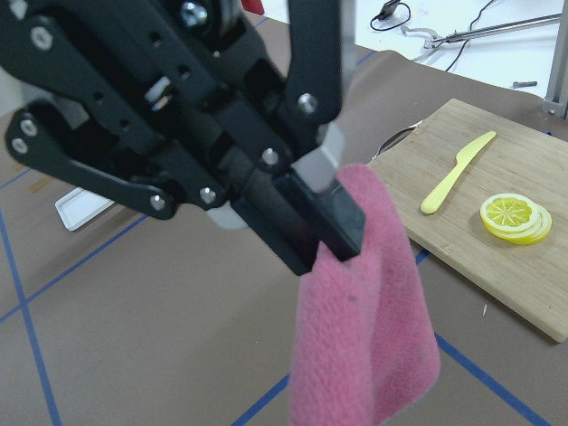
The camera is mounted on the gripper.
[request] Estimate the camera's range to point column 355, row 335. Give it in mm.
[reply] around 146 mm
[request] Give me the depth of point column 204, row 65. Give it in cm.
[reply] around 11.1 cm
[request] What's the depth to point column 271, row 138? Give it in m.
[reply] around 0.123 m
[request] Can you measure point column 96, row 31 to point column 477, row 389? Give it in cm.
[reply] around 43.3 cm
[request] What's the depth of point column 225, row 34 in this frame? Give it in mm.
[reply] around 115 mm
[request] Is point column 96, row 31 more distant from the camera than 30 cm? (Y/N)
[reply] N
